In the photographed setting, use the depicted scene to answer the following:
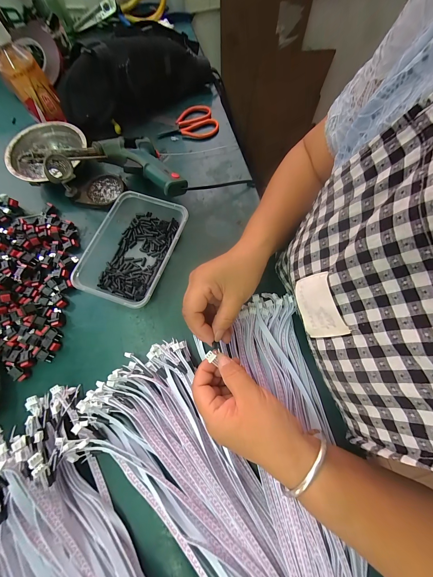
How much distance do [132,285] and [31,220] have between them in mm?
227

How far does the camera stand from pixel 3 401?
0.273 metres

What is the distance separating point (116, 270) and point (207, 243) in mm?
145

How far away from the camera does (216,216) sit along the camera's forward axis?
14.08 inches

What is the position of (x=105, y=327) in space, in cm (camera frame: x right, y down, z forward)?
(-15.7, 5.5, 31.1)

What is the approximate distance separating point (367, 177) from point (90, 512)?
415 millimetres

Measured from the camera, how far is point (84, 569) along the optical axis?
211mm

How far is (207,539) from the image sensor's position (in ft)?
0.720

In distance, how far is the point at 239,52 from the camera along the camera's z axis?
24.81 inches

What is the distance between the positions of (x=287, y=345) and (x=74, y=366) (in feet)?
0.913

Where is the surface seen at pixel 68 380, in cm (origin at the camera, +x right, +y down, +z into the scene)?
(-19.0, 11.9, 28.2)

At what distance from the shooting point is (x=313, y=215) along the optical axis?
0.224m

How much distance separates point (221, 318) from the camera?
0.226 meters

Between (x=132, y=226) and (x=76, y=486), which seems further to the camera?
(x=132, y=226)

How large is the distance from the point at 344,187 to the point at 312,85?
2.458ft

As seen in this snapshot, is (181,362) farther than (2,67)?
No

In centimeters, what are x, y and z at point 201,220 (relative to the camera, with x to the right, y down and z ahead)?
(-2.4, -10.8, 34.8)

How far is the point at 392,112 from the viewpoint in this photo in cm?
16.2

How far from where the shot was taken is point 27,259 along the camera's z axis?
318 millimetres

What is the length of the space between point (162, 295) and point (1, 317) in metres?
0.215

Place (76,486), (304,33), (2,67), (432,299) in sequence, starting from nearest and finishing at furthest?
(432,299)
(76,486)
(2,67)
(304,33)

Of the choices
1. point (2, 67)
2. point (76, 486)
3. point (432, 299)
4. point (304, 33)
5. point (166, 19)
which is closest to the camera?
point (432, 299)
